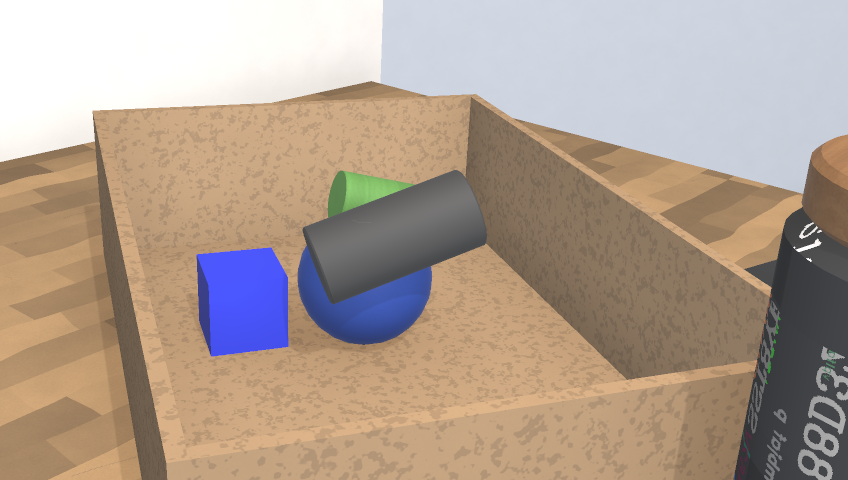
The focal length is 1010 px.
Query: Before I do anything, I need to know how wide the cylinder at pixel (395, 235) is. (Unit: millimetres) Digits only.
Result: 30
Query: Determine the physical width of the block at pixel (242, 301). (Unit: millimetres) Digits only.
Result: 38
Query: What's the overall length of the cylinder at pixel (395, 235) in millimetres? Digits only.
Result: 65
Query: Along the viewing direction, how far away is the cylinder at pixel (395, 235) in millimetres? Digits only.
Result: 374
